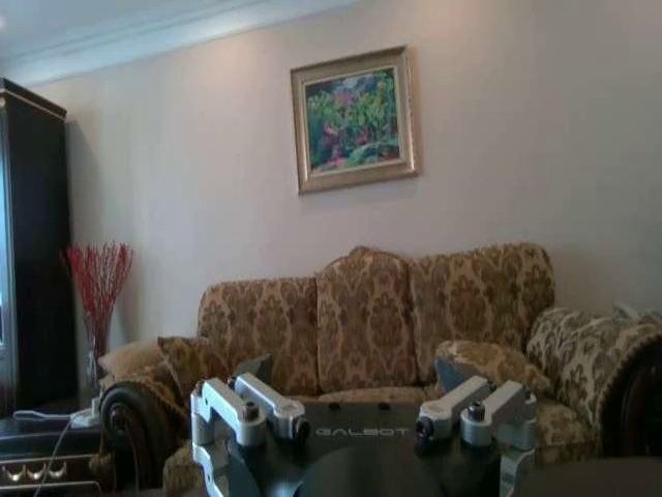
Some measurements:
> I'm trying to figure out if the point at (546, 158) or the point at (133, 209) is closer to the camera. Which?
[A] the point at (133, 209)
[B] the point at (546, 158)
B
> The point at (185, 238) — depth?
[A] 2.37 m
[B] 3.60 m
[C] 5.47 m
A
> What is the direct line distance between the point at (185, 238) and the point at (133, 209)?
[A] 1.55 m
[B] 2.88 m
[C] 0.84 m
[D] 0.45 m
D
> I'd like the distance from the camera to the point at (578, 99).
[A] 1.18 m
[B] 2.01 m
B
> What's the range from the camera to the point at (215, 276)?
[A] 2.32 m
[B] 1.35 m
A
> How distant is the point at (449, 189) from the point at (215, 276)?
[A] 2.31 m
[B] 1.14 m
[C] 1.62 m
C
